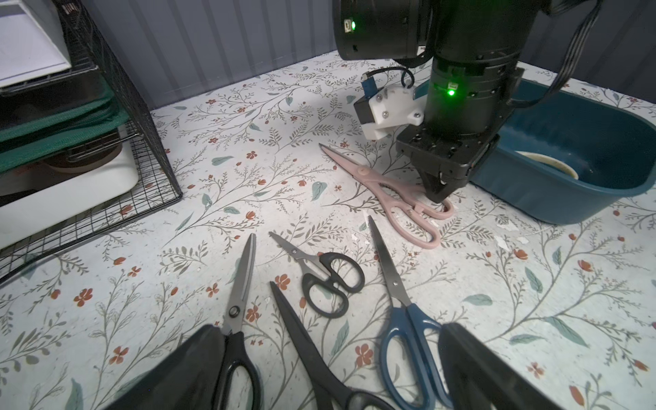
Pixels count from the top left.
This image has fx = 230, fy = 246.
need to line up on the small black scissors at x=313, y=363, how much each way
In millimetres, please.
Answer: left 12 millimeters; down 100 millimeters
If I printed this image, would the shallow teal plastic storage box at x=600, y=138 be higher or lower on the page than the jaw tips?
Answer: higher
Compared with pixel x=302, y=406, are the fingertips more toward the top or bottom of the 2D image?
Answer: top
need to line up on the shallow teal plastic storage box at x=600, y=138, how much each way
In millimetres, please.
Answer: right 331 millimeters; up 29 millimeters
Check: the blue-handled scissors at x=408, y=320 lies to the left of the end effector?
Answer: no
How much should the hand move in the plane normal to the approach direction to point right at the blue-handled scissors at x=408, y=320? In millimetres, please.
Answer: right 70 millimeters; down 85 millimeters
